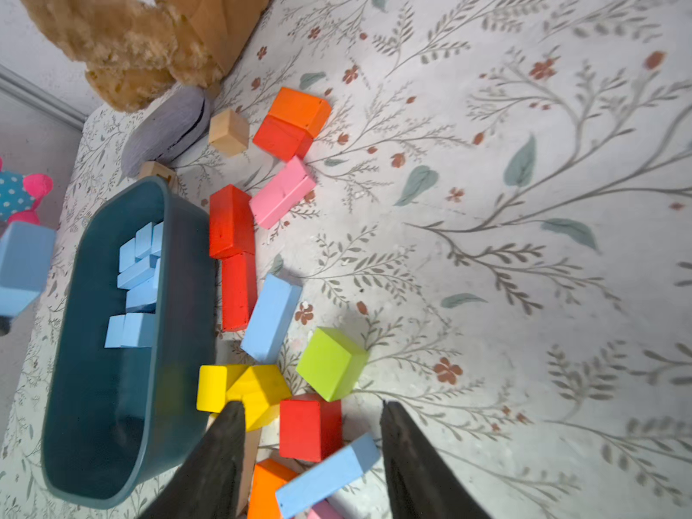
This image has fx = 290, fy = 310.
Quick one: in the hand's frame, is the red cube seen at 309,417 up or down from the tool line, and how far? down by 2.8 inches
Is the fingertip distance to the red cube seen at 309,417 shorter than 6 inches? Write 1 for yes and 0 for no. 1
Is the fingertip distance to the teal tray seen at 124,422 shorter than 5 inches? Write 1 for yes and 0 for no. 0
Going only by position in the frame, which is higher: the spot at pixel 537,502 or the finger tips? the finger tips
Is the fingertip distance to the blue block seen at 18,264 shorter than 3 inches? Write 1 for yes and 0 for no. 0
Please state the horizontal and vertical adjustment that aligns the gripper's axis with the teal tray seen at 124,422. left by 7.8 inches; down by 7.6 inches
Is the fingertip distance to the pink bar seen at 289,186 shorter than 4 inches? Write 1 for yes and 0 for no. 0
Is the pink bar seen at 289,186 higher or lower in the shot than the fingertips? higher
